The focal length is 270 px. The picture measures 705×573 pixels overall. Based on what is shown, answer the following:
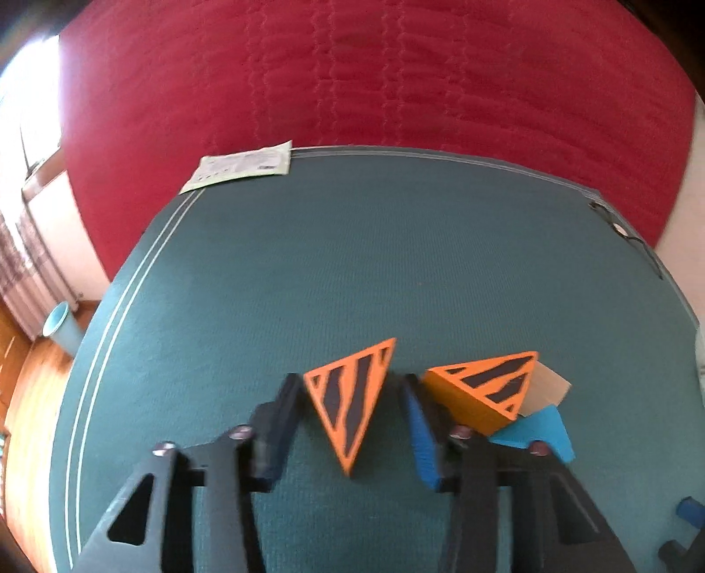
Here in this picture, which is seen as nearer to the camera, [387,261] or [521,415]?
[521,415]

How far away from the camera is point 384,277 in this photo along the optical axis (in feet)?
0.60

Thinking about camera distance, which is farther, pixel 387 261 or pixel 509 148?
pixel 509 148

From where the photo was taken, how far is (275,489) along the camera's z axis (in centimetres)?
9.9

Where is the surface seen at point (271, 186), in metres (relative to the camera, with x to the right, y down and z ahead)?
(-0.093, -0.139, 0.272)

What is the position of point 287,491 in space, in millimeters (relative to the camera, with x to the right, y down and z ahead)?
(-30, 80, 99)

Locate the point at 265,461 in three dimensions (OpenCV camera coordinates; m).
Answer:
(-0.026, 0.044, 0.068)

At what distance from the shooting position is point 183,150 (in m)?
0.34

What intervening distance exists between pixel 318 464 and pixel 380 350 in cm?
5.9

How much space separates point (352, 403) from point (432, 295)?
4.00 inches

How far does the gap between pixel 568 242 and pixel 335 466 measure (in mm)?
312

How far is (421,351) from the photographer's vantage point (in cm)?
14.7

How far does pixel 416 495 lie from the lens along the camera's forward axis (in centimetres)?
9.8

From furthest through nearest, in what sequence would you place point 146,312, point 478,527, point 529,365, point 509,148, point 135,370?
point 509,148 > point 146,312 > point 135,370 > point 529,365 > point 478,527

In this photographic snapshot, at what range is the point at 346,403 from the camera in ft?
0.32

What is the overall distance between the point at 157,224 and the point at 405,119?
0.38 metres

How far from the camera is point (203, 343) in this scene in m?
0.15

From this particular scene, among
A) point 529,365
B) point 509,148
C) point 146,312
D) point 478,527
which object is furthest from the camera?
point 509,148

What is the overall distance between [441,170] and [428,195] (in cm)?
8.6

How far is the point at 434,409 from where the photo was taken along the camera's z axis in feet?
0.30

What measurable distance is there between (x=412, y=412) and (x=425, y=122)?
0.43m

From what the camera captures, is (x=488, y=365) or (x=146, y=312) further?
(x=146, y=312)

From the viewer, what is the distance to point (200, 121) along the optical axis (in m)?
0.31
